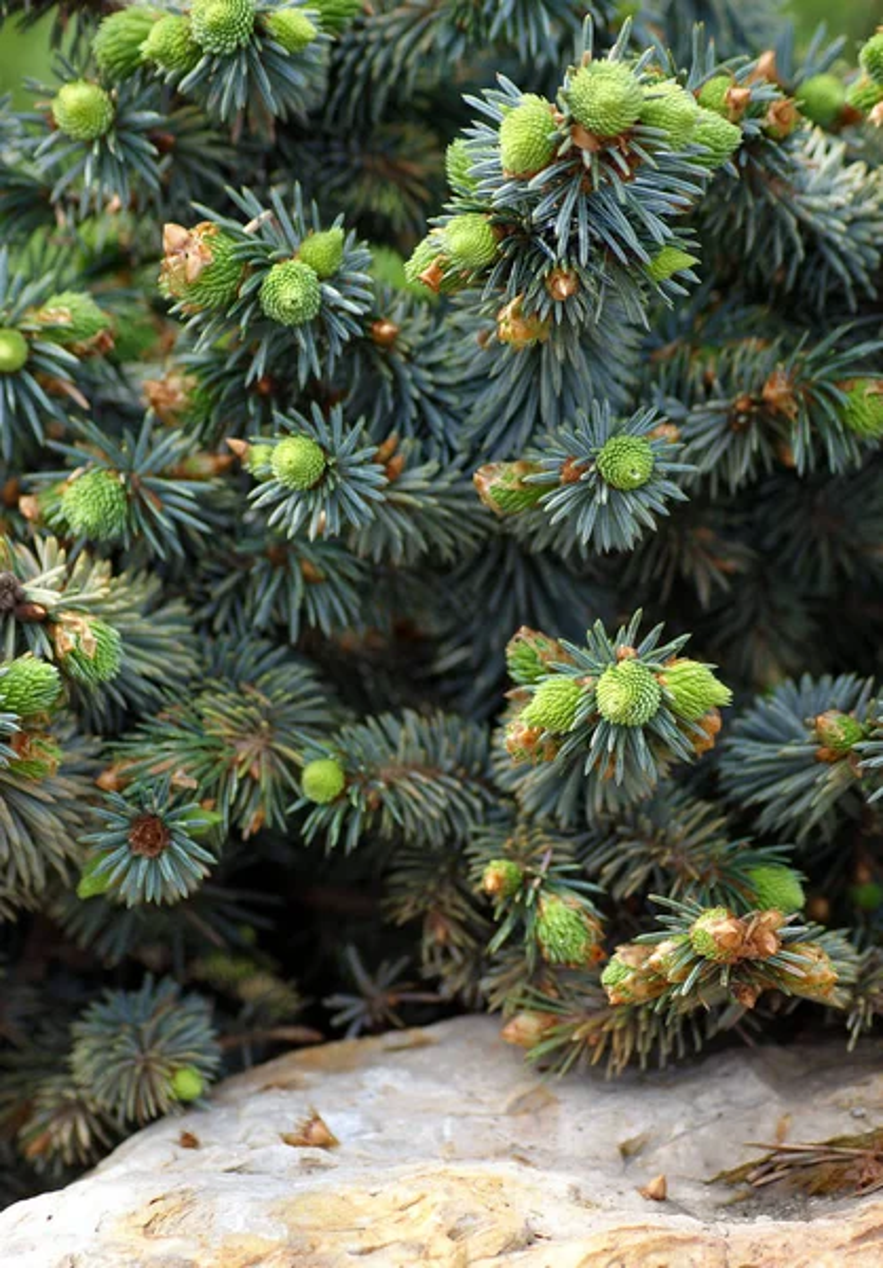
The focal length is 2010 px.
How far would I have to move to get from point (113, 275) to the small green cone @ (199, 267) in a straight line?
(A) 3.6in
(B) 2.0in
A
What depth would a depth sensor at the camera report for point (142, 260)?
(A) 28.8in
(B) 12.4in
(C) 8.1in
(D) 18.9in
D
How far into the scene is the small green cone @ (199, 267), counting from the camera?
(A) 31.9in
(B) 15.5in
B
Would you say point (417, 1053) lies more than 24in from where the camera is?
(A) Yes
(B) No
B
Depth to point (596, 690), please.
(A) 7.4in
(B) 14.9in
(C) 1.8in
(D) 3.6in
B
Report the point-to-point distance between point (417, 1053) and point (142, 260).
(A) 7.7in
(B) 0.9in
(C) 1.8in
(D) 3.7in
A
